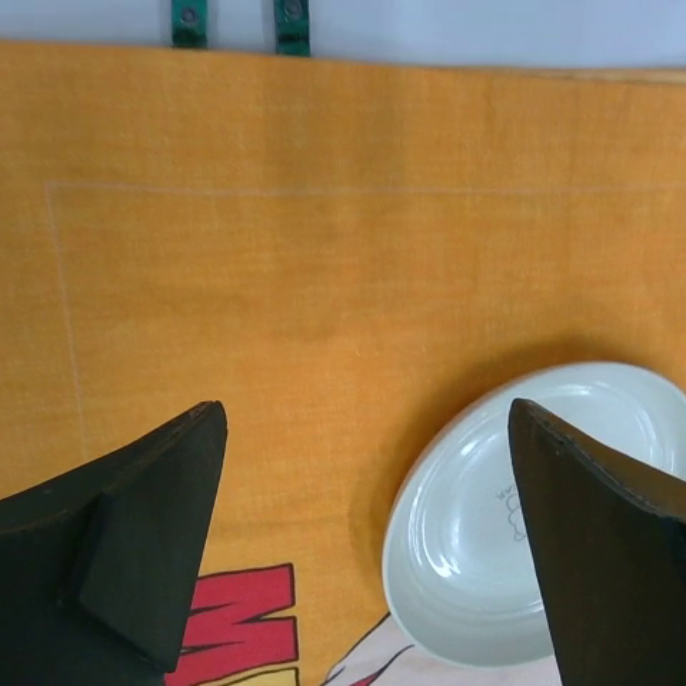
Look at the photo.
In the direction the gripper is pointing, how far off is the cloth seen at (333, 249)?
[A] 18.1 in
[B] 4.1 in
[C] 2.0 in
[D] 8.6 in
B
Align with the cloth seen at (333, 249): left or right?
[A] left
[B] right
A
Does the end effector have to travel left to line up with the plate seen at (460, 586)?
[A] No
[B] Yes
A
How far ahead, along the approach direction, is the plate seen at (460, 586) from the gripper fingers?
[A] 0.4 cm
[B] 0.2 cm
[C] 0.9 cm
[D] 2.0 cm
D
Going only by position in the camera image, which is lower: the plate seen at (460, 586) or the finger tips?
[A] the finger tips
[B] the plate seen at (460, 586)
B
